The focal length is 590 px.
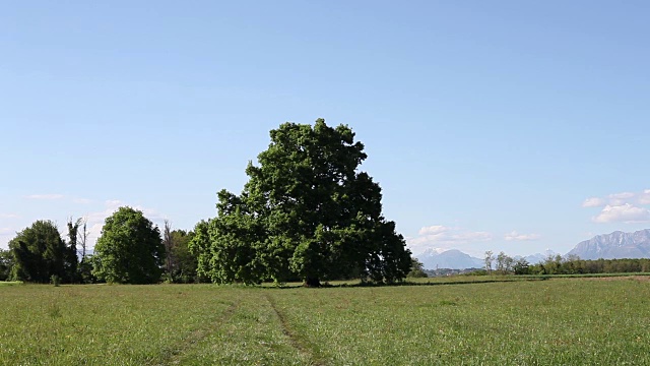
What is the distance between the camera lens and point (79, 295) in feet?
186

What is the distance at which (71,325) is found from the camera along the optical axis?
87.2 feet

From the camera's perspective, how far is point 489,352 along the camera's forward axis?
1775 centimetres

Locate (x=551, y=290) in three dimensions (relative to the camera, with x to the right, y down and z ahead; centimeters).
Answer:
(1971, 931, 5159)

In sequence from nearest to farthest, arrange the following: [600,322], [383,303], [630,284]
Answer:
[600,322], [383,303], [630,284]

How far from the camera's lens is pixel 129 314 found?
32.8 m

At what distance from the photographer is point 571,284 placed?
210ft

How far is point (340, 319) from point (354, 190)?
46876 millimetres

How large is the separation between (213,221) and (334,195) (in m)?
16.6

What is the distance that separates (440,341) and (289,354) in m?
5.33

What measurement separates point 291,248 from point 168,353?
1928 inches

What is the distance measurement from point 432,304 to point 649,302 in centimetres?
1297

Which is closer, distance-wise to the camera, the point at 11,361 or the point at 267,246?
the point at 11,361

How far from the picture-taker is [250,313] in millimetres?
34312

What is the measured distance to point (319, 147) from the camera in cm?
7444

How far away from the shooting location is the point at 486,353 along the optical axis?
1756cm

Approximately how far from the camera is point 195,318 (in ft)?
100

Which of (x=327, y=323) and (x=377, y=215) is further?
(x=377, y=215)

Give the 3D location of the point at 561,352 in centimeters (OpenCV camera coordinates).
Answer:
(687, 492, 1728)

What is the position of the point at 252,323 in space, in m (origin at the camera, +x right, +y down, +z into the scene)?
(-3.47, 6.72, 28.39)

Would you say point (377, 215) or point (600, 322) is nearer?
point (600, 322)

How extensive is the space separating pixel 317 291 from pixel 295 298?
41.6 ft

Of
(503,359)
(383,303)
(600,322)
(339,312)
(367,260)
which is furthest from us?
(367,260)
